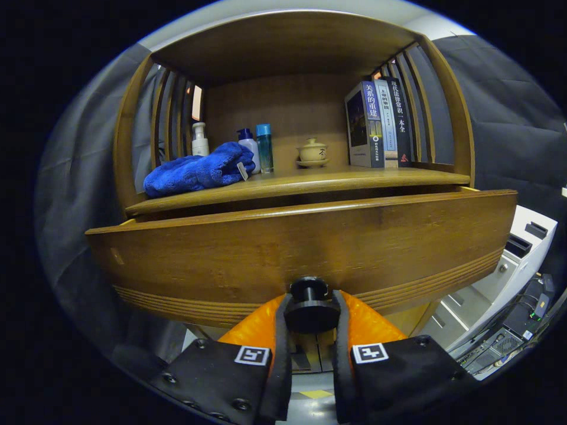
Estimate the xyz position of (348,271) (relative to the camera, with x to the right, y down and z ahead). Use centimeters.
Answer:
(4.8, 5.1, 13.4)

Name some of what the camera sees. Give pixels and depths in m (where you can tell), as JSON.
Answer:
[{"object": "blue towel", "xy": [199, 170], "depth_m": 0.266}, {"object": "wooden countertop", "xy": [332, 177]}, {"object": "white machine", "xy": [512, 259]}, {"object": "small lidded ceramic cup", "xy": [312, 151], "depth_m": 0.469}, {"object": "blue bottle", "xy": [264, 147], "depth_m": 0.480}, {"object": "white pump bottle", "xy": [200, 140], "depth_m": 0.463}]

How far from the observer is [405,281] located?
0.14m

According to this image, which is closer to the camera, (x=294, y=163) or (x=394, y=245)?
(x=394, y=245)

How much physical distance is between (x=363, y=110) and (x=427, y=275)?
0.41 meters

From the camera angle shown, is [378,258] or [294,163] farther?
[294,163]

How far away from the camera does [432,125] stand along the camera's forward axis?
260mm

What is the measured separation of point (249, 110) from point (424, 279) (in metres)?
0.64

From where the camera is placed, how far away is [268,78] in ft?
1.59

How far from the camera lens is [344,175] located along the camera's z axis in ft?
0.84

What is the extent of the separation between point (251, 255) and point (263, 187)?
0.12m

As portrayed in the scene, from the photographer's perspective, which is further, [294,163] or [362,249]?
[294,163]

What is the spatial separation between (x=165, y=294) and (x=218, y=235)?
111 mm

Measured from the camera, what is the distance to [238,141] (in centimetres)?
48.6

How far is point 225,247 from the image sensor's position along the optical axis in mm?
132

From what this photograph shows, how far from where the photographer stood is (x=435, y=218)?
4.74 inches

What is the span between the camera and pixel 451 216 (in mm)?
119

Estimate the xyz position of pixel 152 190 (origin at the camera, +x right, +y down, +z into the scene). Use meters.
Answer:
(-0.241, -0.048, 0.291)
